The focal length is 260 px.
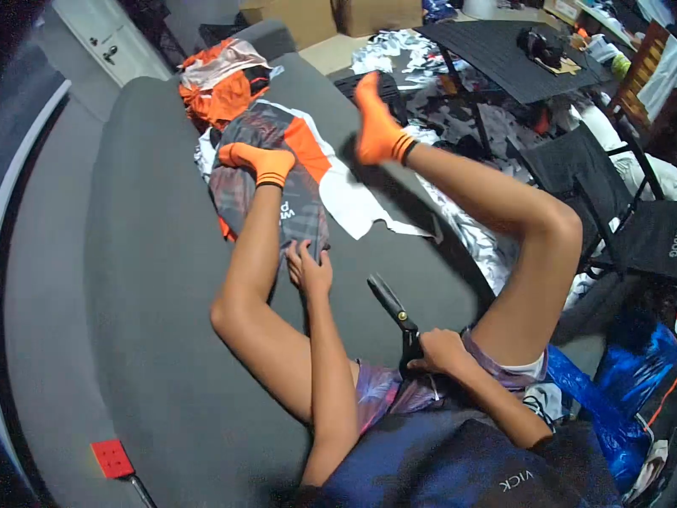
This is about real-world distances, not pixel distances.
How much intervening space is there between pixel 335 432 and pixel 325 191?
0.518m

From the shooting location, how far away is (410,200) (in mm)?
559

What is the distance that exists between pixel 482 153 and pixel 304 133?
79.3 centimetres

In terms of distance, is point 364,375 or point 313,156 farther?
point 313,156

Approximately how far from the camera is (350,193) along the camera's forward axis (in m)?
0.609

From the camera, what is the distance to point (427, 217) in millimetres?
550

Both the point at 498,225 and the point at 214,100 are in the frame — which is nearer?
the point at 498,225

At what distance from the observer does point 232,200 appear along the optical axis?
662mm

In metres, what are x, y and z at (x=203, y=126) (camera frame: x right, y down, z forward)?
(-0.504, -0.467, 0.778)

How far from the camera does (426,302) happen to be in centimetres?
50.9

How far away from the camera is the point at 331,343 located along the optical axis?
16.68 inches

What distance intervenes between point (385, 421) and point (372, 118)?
1.872 feet

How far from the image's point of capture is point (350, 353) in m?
0.496

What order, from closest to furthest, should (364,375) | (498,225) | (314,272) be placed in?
1. (498,225)
2. (364,375)
3. (314,272)

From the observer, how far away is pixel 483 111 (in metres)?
0.985

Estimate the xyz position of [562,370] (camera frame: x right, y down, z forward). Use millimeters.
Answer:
(530, 278, 399)

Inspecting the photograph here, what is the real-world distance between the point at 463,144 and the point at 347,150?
671 millimetres

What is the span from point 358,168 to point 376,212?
4.91 inches

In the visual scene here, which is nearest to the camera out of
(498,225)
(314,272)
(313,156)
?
(498,225)

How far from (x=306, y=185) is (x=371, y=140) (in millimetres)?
211

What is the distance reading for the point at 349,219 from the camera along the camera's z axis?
59.3cm

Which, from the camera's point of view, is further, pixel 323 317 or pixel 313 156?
pixel 313 156

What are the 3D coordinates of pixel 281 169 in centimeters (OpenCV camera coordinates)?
(-15.2, -22.2, 64.8)
